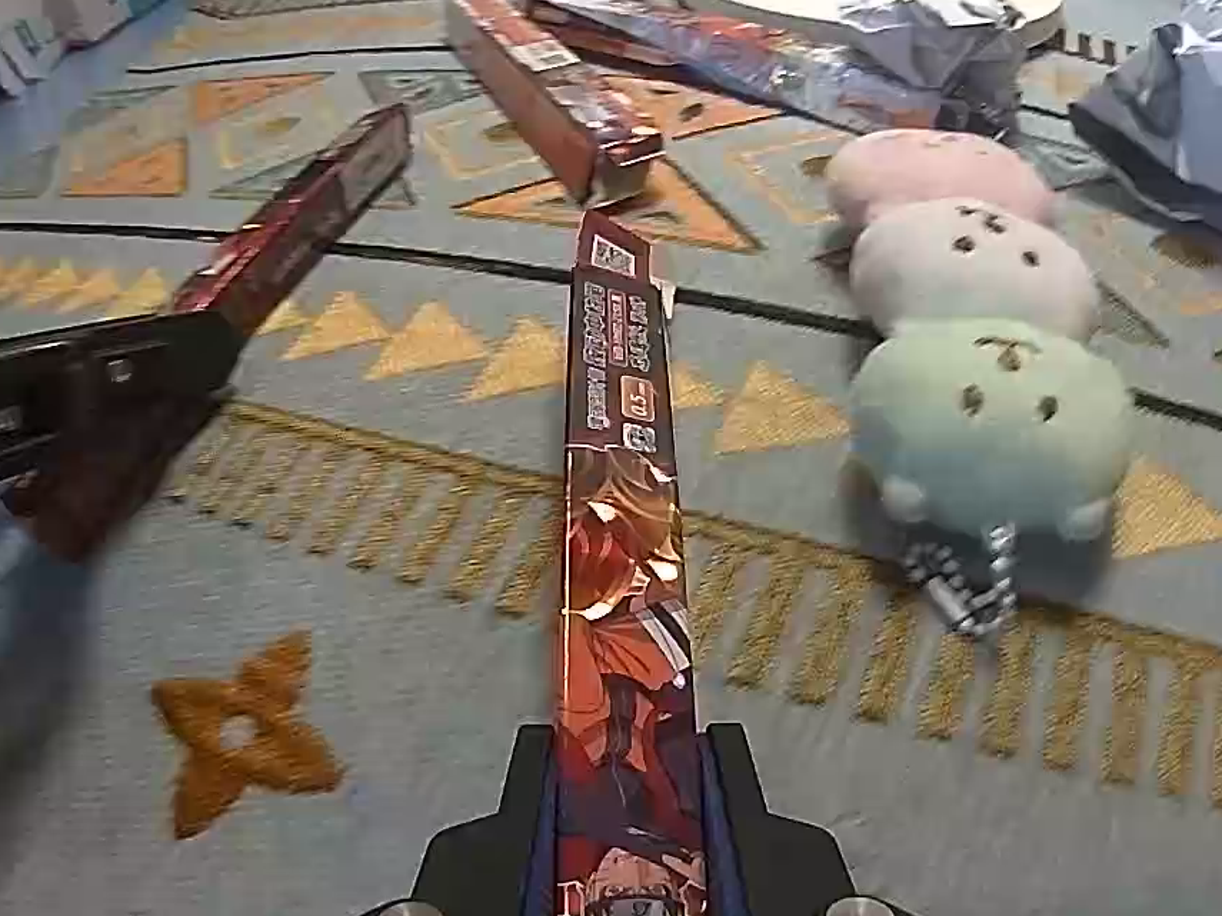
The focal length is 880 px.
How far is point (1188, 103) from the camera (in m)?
0.17
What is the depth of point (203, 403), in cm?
19.3
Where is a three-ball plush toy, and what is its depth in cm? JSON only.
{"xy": [968, 286], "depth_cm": 14.6}
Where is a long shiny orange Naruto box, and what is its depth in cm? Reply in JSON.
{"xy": [623, 488], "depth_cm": 13.9}
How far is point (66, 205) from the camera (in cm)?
28.4
